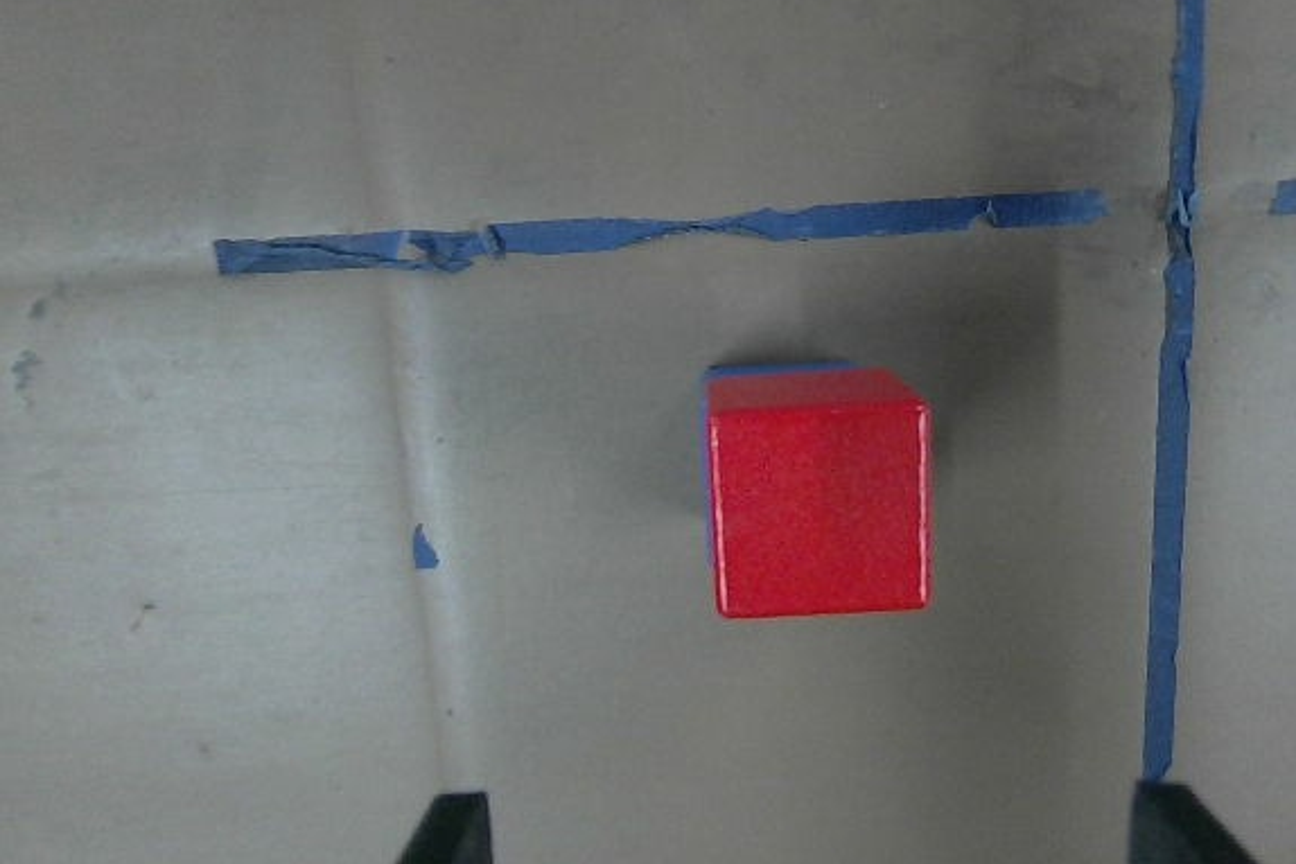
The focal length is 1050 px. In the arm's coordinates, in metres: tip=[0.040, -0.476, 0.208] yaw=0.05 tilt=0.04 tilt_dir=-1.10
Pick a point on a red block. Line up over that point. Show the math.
Red block: at (818, 499)
Spot straight below the gripper: (768, 605)
Offset right in the image ≈ 0.012 m
Offset up in the image ≈ 0.026 m
Image right, in the arm's axes = (cos(yaw), sin(yaw)) = (cos(0.05), sin(0.05)) = (0.999, 0.050)
Image up, in the arm's axes = (-sin(yaw), cos(yaw)) = (-0.050, 0.999)
Move = offset right * image right + offset up * image up = 0.012 * (0.999, 0.050) + 0.026 * (-0.050, 0.999) = (0.011, 0.027) m
Goal = tip + move = (0.040, -0.476) + (0.011, 0.027) = (0.051, -0.449) m
Length of the move = sqrt(0.011^2 + 0.027^2) = 0.029 m
Lined up to begin with (within 0.02 m)? 0.029 >= 0.02, so no
